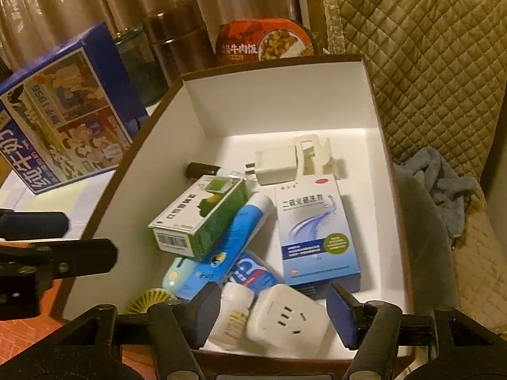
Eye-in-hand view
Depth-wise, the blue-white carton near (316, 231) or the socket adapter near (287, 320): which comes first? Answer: the socket adapter
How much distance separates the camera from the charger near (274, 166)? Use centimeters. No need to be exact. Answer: about 36 centimeters
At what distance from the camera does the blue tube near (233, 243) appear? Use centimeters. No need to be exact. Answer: about 30 centimeters
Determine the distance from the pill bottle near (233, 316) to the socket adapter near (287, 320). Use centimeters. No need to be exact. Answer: about 4 centimeters
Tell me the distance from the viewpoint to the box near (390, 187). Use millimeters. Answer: about 211 millimeters
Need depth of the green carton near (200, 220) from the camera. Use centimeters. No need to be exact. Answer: about 29 centimeters
